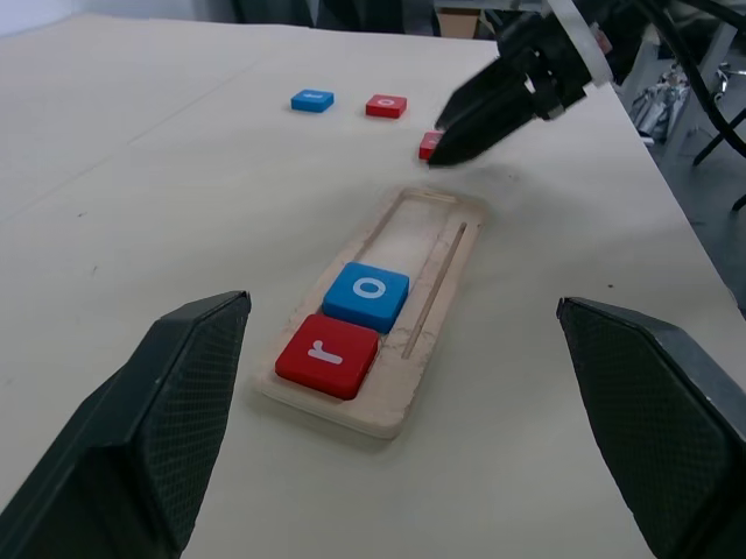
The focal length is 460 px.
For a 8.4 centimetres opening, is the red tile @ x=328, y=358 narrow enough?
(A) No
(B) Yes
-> B
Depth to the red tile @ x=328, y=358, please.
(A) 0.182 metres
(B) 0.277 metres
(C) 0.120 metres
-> A
